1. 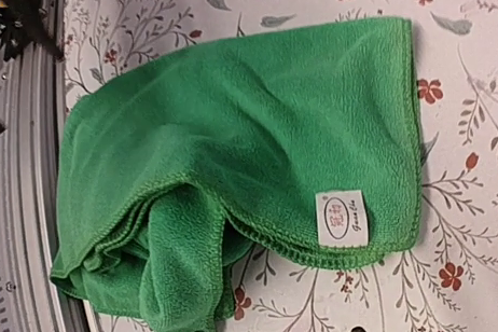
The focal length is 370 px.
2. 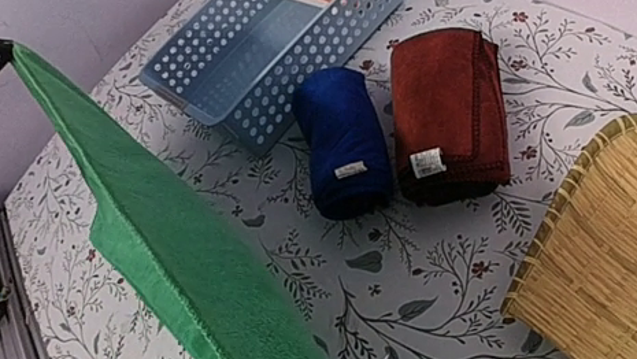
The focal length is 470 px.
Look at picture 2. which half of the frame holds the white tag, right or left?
right

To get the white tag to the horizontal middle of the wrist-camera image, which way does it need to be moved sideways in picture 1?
left

